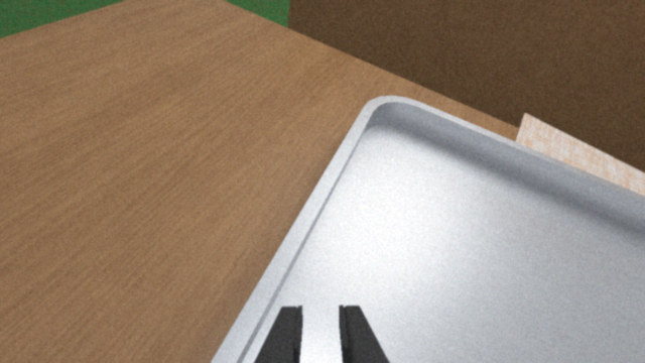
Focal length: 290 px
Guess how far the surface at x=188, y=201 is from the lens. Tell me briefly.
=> Around 0.170 metres.
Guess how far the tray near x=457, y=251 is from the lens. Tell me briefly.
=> Around 0.178 metres.
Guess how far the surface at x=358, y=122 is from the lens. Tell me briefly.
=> Around 0.201 metres.
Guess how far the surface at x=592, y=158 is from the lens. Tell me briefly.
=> Around 0.279 metres.
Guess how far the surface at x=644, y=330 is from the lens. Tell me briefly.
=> Around 0.170 metres.
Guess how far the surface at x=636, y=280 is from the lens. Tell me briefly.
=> Around 0.192 metres.
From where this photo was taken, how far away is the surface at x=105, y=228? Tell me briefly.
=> About 0.151 metres from the camera.
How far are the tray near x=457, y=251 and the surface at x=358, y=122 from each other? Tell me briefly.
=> About 0.103 metres.
